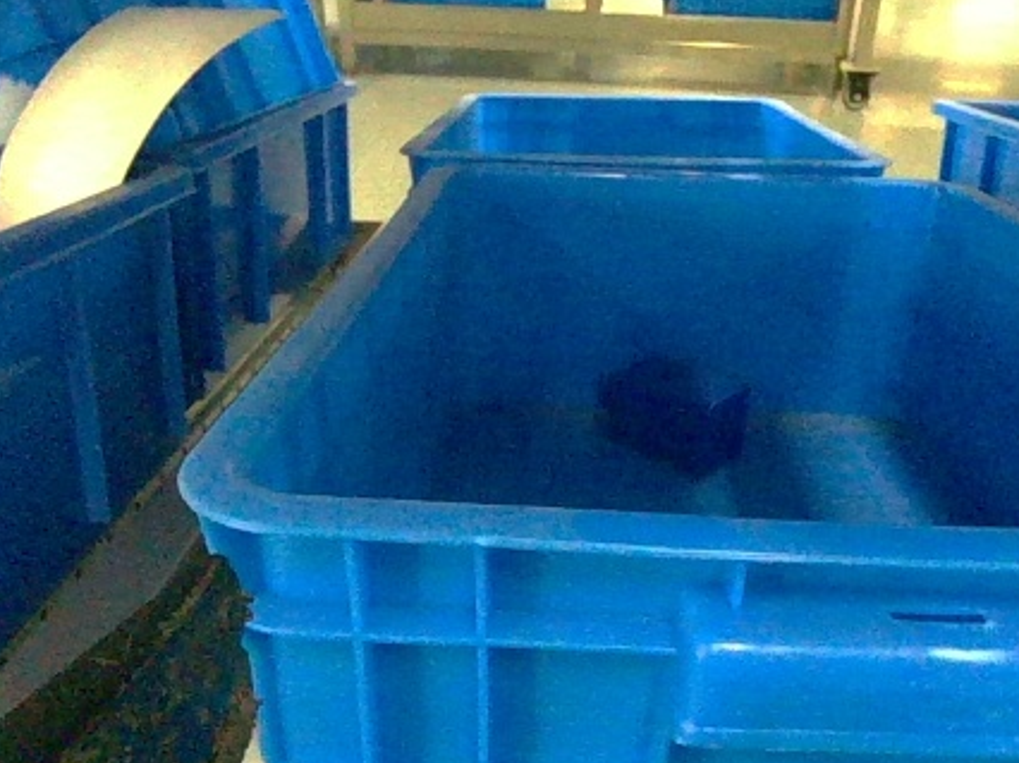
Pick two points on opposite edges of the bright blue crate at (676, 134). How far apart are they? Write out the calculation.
True size ~ 32.4 cm
Endpoints: (414, 138), (833, 133)
Size in pixels = sqrt((833 - 414)**2 + (138 - 133)**2) = 419 px
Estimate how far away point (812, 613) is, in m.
0.191
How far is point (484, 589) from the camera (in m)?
0.191
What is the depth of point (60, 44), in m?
0.576
